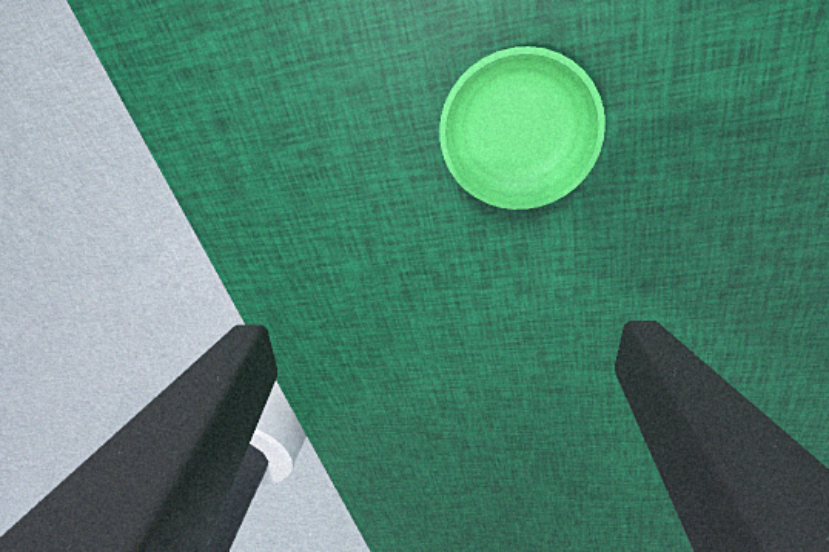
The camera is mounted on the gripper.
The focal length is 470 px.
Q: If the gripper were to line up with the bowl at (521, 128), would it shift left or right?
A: Right.
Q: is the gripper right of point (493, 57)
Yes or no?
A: No.
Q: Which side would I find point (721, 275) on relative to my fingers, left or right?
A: Right.
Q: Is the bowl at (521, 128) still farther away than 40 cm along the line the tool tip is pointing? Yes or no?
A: No.
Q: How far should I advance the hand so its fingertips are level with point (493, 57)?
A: Around 15.5 cm.
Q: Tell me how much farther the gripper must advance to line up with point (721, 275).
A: Around 16.0 cm.
